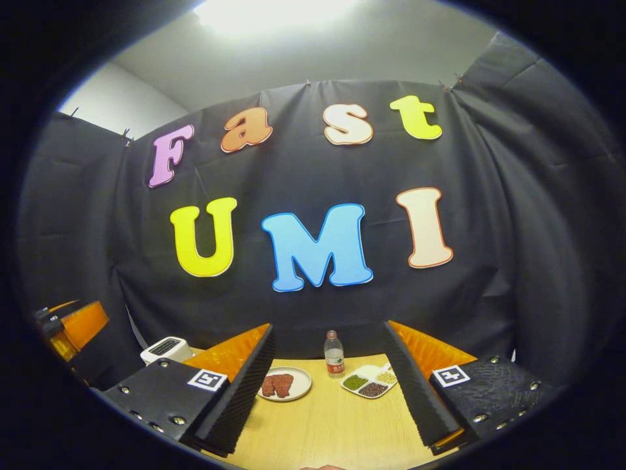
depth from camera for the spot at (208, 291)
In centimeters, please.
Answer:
71.3
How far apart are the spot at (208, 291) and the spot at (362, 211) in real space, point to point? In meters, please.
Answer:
0.660
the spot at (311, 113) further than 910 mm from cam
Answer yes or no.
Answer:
no
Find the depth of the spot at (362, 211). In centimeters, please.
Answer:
67.1
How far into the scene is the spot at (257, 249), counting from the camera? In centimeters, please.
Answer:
70.9
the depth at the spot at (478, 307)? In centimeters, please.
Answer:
56.4
